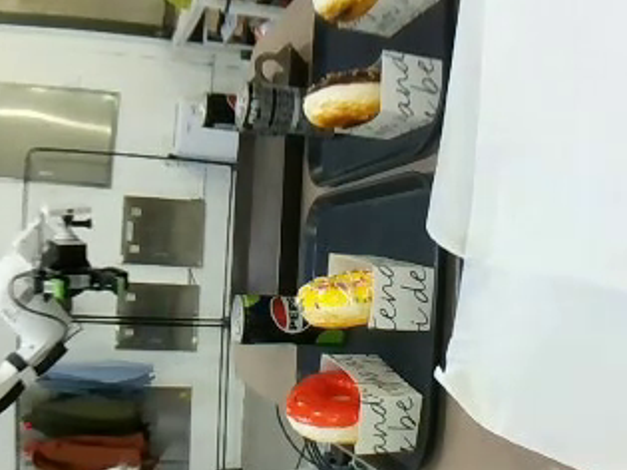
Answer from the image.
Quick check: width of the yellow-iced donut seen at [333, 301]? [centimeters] 4.1
